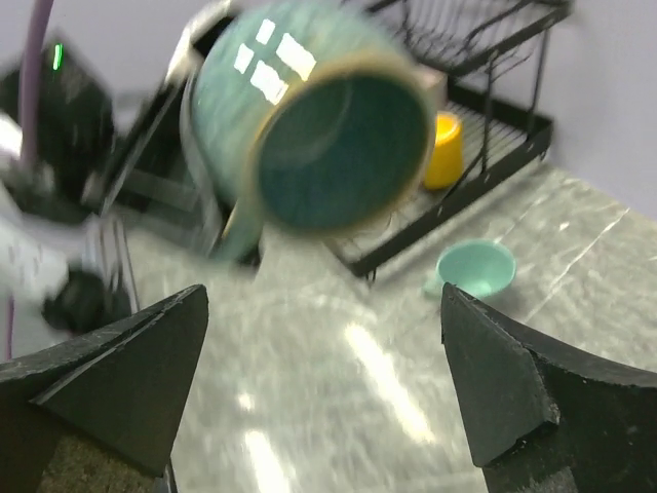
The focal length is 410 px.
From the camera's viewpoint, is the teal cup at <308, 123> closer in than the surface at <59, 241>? Yes.
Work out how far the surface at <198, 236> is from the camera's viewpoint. 19.9 centimetres.
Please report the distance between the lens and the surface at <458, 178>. 65.2 centimetres.
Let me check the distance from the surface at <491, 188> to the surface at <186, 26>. 58.1 centimetres.
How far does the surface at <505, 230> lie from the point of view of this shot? 59.7 centimetres.
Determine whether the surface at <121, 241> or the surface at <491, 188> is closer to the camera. The surface at <491, 188>.
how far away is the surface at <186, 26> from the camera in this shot 69.1 centimetres.
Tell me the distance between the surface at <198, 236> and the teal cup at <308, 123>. 7.7 centimetres.
